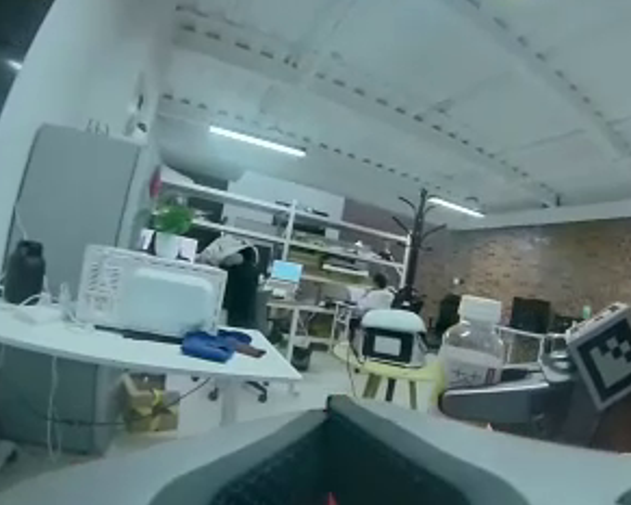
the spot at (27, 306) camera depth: 0.83 meters.
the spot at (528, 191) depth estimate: 4.13 meters.
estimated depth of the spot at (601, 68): 1.78 meters.
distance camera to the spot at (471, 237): 5.54 meters.
